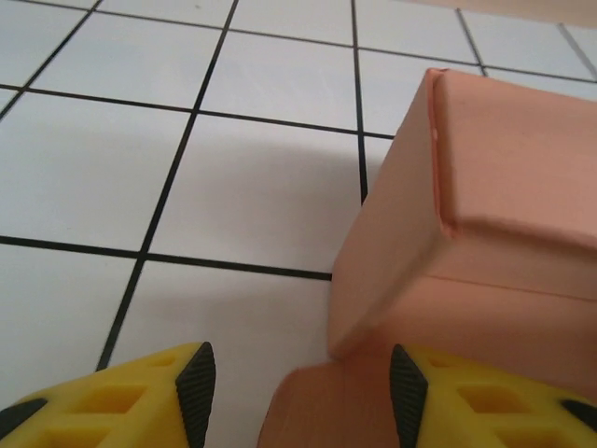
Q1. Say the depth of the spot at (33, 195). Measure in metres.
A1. Somewhere near 0.171 metres.

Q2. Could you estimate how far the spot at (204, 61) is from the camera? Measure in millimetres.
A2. The depth is 250 millimetres.

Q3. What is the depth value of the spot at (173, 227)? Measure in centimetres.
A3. Somewhere near 16.9 centimetres.

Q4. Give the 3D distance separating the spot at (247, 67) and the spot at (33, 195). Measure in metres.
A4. 0.152 metres or so.

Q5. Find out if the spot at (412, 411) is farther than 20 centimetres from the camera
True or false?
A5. false

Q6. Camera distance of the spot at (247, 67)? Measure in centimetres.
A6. Looks like 25.0 centimetres.

